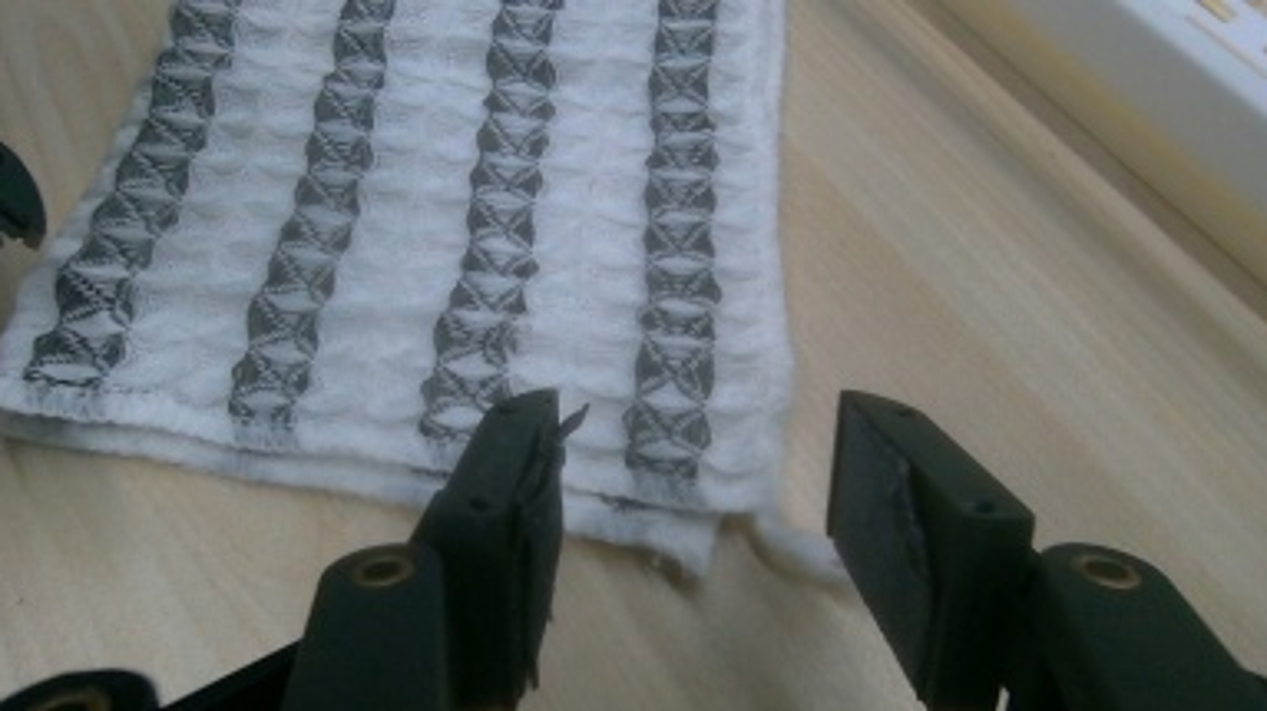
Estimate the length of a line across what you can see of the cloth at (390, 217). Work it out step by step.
Actual size ≈ 13.7 cm
Edges: (106, 161), (780, 295)
Size in pixels = √((780 − 106)² + (295 − 161)²) = 687 px
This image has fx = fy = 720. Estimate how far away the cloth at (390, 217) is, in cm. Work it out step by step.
Depth = focal length × actual size / size in pixels = 720 × 13.7 / 687 = 14.4 cm
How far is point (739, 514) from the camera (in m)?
0.120
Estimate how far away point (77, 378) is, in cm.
12.3
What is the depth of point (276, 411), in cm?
12.3
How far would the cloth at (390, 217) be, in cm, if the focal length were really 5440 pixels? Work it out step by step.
Depth = focal length × actual size / size in pixels = 5440 × 13.7 / 687 = 108.5 cm
